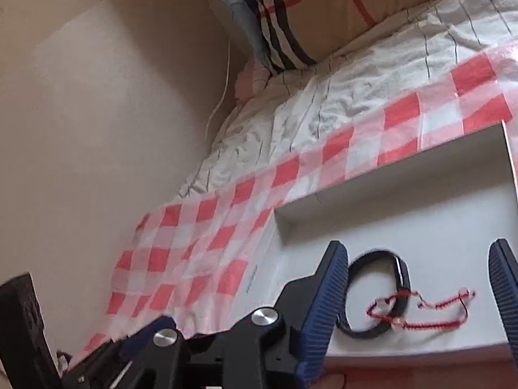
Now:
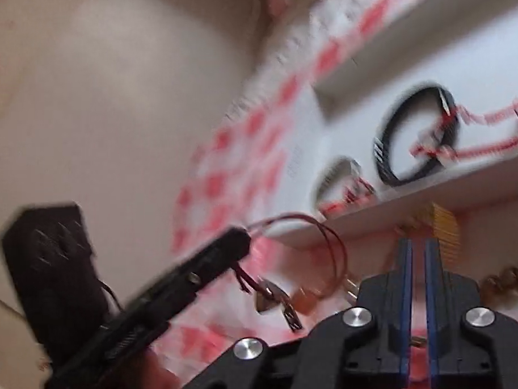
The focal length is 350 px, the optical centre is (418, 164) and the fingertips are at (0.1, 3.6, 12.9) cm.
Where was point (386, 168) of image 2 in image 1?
[342, 317]
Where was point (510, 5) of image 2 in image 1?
[469, 189]
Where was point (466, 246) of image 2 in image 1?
out of view
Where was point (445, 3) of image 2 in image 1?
[409, 170]
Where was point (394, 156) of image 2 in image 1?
[350, 306]
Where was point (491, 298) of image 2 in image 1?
out of view
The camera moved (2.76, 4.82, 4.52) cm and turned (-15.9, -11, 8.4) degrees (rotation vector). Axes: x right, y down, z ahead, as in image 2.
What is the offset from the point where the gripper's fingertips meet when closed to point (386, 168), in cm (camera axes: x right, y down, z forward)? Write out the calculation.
Same point in image 1: (342, 317)
Lens distortion: too large to triangulate
Estimated depth ≈ 24.5 cm
Right of the camera = (x - centre x) * depth / focal length = (386 - 418) * 24.5 / 350 = -2.2 cm
Down from the camera = (y - centre y) * depth / focal length = (168 - 164) * 24.5 / 350 = 0.3 cm
From the fingertips = (right, down, depth) - fingertips = (-2.2, 0.3, 24.5) - (0.1, 3.6, 12.9) = (-2.3, -3.3, 11.6) cm
Between the fingers? no
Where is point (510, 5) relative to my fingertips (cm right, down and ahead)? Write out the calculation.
Same point in image 1: (469, 189)
Lens distortion: too large to triangulate
Estimated depth ≈ 23.6 cm
Right of the camera ≈ 6.9 cm
Down from the camera ≈ -11.9 cm
From the fingertips = (right, down, depth) - fingertips = (6.9, -11.9, 23.6) - (0.1, 3.6, 12.9) = (6.8, -15.5, 10.7) cm
Between the fingers? no
